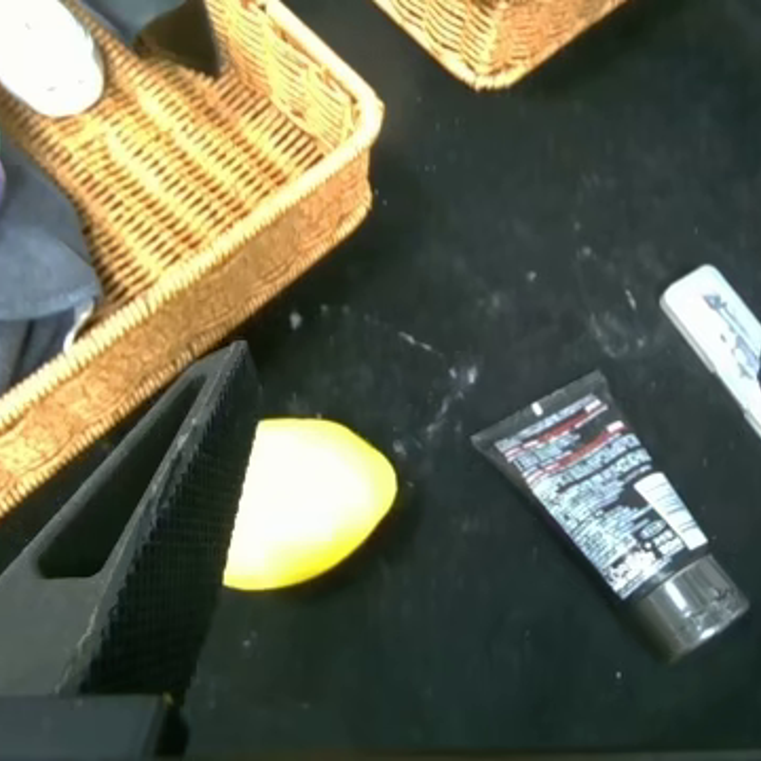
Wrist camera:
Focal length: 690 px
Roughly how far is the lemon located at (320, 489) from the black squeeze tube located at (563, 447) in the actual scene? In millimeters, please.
121 mm or so.
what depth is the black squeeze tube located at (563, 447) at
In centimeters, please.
That's 32.2 cm.
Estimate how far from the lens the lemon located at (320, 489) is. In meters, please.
I'd say 0.259 m.
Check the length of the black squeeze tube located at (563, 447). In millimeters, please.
129 mm, roughly.
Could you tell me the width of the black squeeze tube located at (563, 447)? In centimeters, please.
Around 5.2 cm, I'd say.
